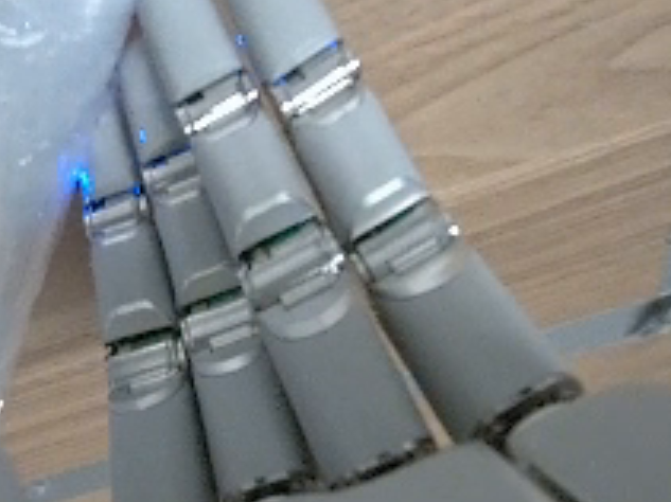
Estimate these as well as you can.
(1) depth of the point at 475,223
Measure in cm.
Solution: 24.9
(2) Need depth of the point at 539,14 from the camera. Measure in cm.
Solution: 21.1
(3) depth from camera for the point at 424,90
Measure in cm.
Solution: 21.5
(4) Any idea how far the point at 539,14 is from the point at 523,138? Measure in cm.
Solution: 3.5
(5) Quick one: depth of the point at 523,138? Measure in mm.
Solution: 234
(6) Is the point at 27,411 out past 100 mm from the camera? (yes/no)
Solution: Yes.
